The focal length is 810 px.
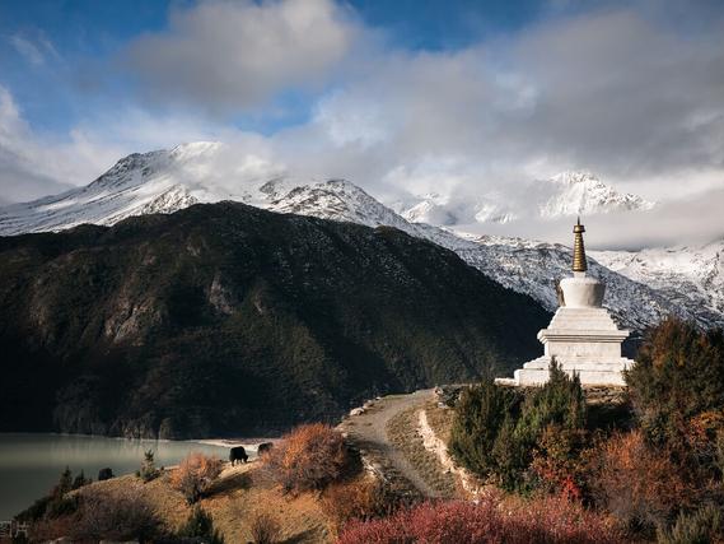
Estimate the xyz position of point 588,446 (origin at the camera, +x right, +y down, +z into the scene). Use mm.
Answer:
(7087, 5456, 25186)

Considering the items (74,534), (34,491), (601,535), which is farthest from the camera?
(34,491)

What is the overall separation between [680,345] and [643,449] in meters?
4.12

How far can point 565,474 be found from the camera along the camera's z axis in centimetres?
2423

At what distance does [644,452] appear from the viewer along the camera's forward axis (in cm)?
2359

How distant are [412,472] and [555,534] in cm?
1141

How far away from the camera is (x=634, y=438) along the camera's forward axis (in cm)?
2417

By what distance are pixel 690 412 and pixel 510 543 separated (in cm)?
1297

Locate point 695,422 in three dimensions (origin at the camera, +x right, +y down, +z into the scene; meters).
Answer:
(10.39, 4.68, 25.07)

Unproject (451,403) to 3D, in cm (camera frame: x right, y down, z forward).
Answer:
(346, 509, 3124)

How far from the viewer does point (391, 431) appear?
30841 millimetres

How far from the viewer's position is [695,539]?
18.5 metres

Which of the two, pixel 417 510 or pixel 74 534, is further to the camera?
pixel 74 534

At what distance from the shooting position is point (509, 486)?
2488cm

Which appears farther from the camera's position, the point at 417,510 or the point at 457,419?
the point at 457,419

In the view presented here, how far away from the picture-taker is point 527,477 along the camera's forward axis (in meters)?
24.7

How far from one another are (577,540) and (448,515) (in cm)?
286

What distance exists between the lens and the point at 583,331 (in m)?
32.3

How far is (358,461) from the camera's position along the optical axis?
2802cm

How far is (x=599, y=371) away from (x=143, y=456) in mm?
57095

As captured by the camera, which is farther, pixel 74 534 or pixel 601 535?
pixel 74 534

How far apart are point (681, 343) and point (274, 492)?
14.7 meters

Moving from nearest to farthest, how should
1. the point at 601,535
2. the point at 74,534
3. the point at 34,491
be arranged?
the point at 601,535, the point at 74,534, the point at 34,491
